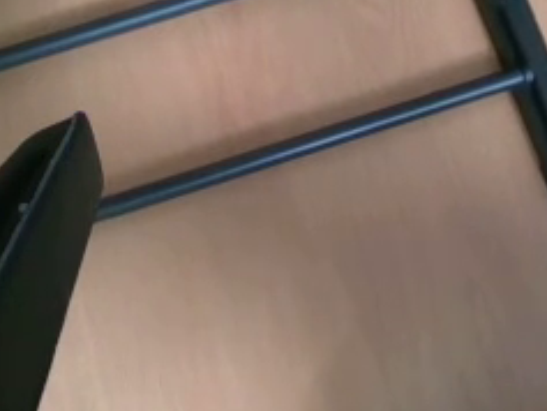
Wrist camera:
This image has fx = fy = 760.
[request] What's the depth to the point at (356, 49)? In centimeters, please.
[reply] ~71.8 cm.
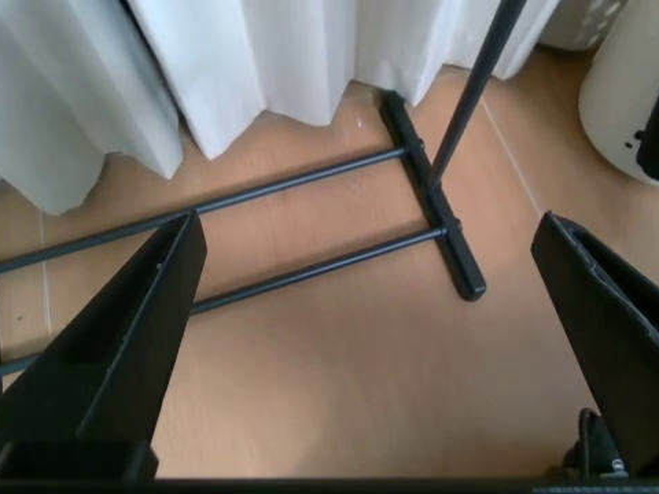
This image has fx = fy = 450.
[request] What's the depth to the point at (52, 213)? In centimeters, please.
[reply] ~75.7 cm.
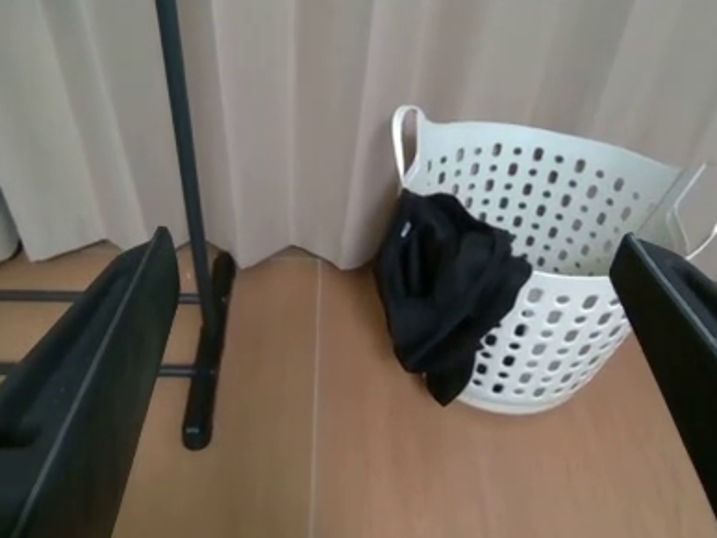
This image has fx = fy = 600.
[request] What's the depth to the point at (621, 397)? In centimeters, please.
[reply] ~103.5 cm.
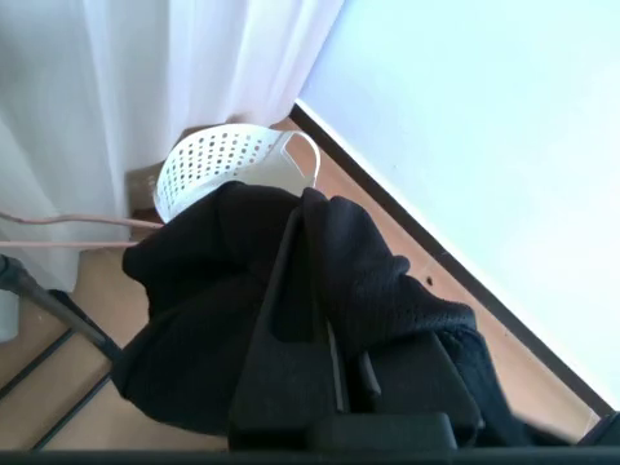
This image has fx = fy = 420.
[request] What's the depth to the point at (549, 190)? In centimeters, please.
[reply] ~120.1 cm.
